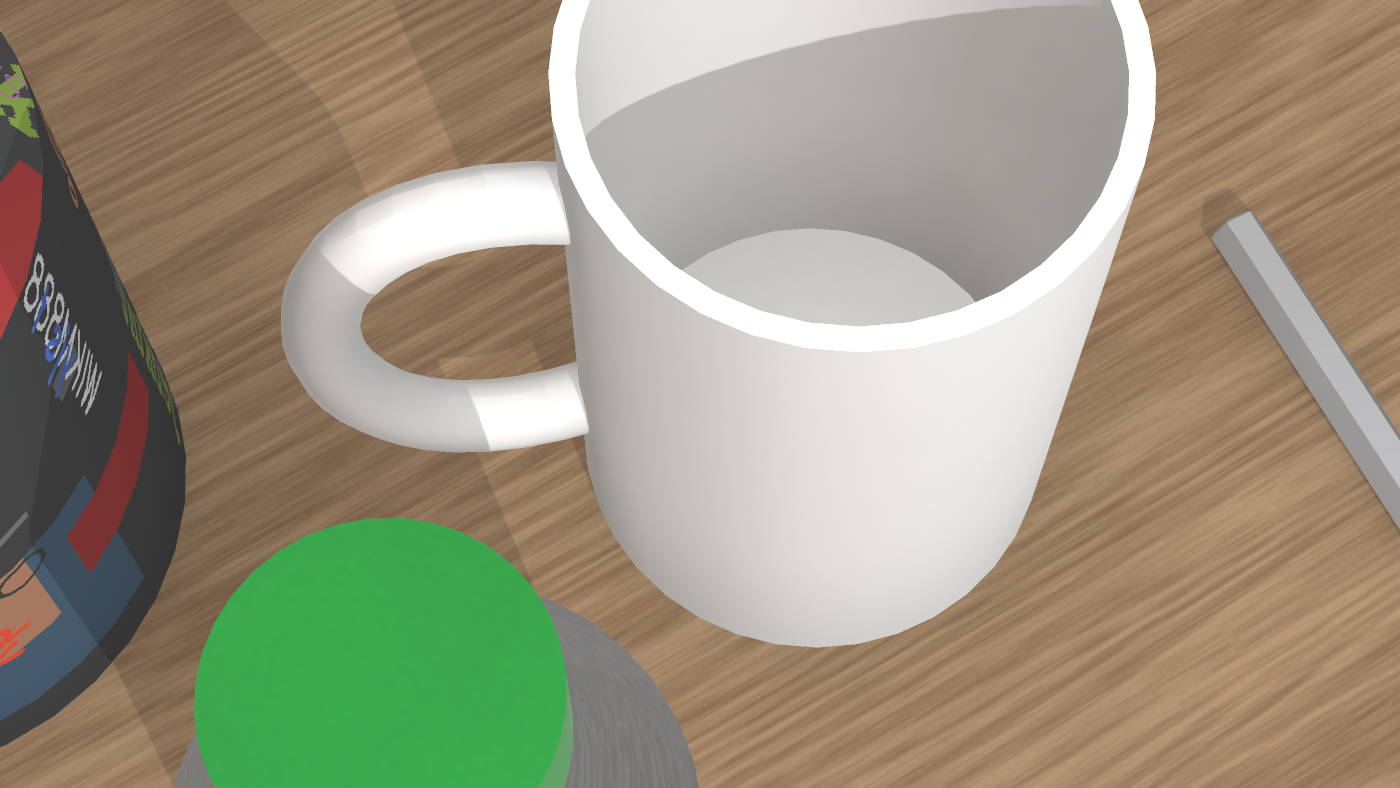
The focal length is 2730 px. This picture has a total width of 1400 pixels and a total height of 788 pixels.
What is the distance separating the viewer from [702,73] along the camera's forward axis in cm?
35.7

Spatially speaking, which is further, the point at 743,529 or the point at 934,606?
the point at 934,606

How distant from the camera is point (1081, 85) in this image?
0.328 m

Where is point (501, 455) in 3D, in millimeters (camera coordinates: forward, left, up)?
(402, 29, -9)

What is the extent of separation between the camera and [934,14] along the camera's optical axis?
347 mm

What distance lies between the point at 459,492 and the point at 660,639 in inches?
1.46

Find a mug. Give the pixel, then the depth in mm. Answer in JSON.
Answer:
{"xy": [797, 220], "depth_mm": 409}

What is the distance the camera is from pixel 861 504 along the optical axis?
33.6 centimetres

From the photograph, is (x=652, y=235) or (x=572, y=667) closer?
(x=572, y=667)

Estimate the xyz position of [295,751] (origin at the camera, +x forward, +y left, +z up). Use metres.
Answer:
(0.218, 0.032, -0.029)

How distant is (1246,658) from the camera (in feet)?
1.283

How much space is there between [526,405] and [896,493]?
0.205ft

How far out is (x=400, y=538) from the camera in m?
0.224

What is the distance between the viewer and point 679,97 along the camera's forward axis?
0.359 metres

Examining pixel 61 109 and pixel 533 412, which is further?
pixel 61 109

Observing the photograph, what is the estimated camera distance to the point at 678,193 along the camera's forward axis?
1.263 ft

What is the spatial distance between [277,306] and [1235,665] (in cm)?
15.1

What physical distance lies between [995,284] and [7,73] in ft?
0.491
